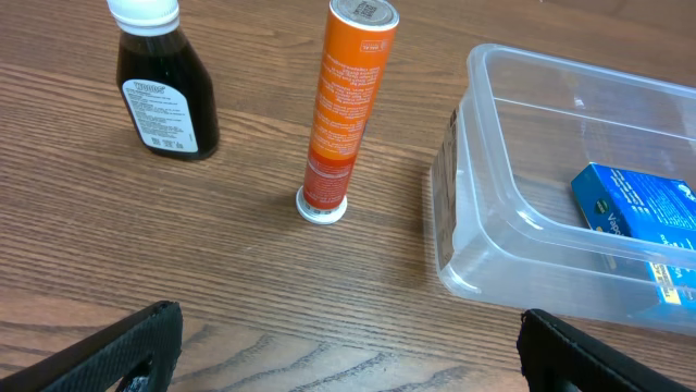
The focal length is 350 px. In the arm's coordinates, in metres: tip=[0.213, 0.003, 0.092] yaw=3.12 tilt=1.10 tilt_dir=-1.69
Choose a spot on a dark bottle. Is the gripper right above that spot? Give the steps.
Dark bottle: pixel (163, 77)
Where the gripper would land: (307, 383)
Offset right in the image ≈ -0.094 m
Offset up in the image ≈ 0.132 m
Image right, in the arm's axes = (cos(yaw), sin(yaw)) = (cos(3.12), sin(3.12)) = (-1.000, 0.022)
Image up, in the arm's axes = (-sin(yaw), cos(yaw)) = (-0.022, -1.000)
Move = offset right × image right + offset up × image up = -0.094 × (-1.000, 0.022) + 0.132 × (-0.022, -1.000) = (0.091, -0.134) m
Target = tip + move = (0.213, 0.003) + (0.091, -0.134) = (0.304, -0.131) m
Length of the move = √(0.091² + (-0.134)²) = 0.162 m
Lined up (within 0.02 m)? 0.162 ≥ 0.02, so no
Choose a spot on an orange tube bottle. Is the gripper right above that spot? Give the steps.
Orange tube bottle: pixel (363, 20)
Where the gripper would land: (307, 383)
Offset right in the image ≈ 0.000 m
Offset up in the image ≈ 0.100 m
Image right, in the arm's axes = (cos(yaw), sin(yaw)) = (cos(3.12), sin(3.12)) = (-1.000, 0.022)
Image up, in the arm's axes = (-sin(yaw), cos(yaw)) = (-0.022, -1.000)
Move = offset right × image right + offset up × image up = 0.000 × (-1.000, 0.022) + 0.100 × (-0.022, -1.000) = (-0.002, -0.100) m
Target = tip + move = (0.213, 0.003) + (-0.002, -0.100) = (0.211, -0.097) m
Length of the move = √((-0.002)² + (-0.100)²) = 0.100 m
Lined up (within 0.02 m)? 0.100 ≥ 0.02, so no
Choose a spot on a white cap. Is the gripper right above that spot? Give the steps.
White cap: pixel (146, 16)
Where the gripper would land: (307, 383)
Offset right in the image ≈ -0.096 m
Offset up in the image ≈ 0.135 m
Image right, in the arm's axes = (cos(yaw), sin(yaw)) = (cos(3.12), sin(3.12)) = (-1.000, 0.022)
Image up, in the arm's axes = (-sin(yaw), cos(yaw)) = (-0.022, -1.000)
Move = offset right × image right + offset up × image up = -0.096 × (-1.000, 0.022) + 0.135 × (-0.022, -1.000) = (0.093, -0.137) m
Target = tip + move = (0.213, 0.003) + (0.093, -0.137) = (0.306, -0.134) m
Length of the move = √(0.093² + (-0.137)²) = 0.166 m
Lined up (within 0.02 m)? 0.166 ≥ 0.02, so no
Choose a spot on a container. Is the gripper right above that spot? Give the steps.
Container: pixel (551, 114)
Where the gripper would land: (307, 383)
Offset right in the image ≈ 0.146 m
Offset up in the image ≈ 0.157 m
Image right, in the arm's axes = (cos(yaw), sin(yaw)) = (cos(3.12), sin(3.12)) = (-1.000, 0.022)
Image up, in the arm's axes = (-sin(yaw), cos(yaw)) = (-0.022, -1.000)
Move = offset right × image right + offset up × image up = 0.146 × (-1.000, 0.022) + 0.157 × (-0.022, -1.000) = (-0.149, -0.154) m
Target = tip + move = (0.213, 0.003) + (-0.149, -0.154) = (0.064, -0.151) m
Length of the move = √((-0.149)² + (-0.154)²) = 0.214 m
Lined up (within 0.02 m)? 0.214 ≥ 0.02, so no
